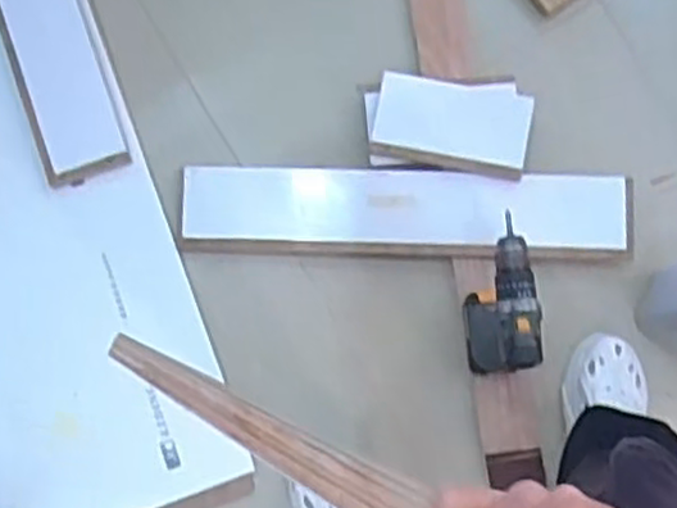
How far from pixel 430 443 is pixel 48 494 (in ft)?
1.728

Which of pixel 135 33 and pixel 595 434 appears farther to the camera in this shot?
pixel 135 33

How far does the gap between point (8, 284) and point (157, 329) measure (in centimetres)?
21.2

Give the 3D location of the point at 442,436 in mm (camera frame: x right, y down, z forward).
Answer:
(148, 258, 1247)

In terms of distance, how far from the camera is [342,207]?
1.274 meters

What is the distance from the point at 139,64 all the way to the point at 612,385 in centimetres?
80.4

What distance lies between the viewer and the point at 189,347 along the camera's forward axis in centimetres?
126.0

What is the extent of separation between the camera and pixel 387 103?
1.233m

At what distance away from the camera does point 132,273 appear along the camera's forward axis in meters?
1.258

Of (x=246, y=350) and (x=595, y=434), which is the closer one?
(x=595, y=434)

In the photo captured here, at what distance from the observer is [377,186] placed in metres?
1.261

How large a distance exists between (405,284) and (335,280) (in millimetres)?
103

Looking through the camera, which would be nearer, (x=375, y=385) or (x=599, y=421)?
(x=599, y=421)

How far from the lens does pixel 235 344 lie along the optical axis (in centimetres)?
127.5

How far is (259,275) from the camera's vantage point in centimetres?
128.6

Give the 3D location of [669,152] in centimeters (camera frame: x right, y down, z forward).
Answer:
(50.3, -15.5, 132.3)

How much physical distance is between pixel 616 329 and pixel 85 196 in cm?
77.8

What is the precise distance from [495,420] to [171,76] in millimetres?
675

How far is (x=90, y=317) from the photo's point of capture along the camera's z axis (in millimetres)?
1247

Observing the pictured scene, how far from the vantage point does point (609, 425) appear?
112.1 cm

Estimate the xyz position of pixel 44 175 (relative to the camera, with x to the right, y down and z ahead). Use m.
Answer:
(-0.408, -0.110, 1.253)
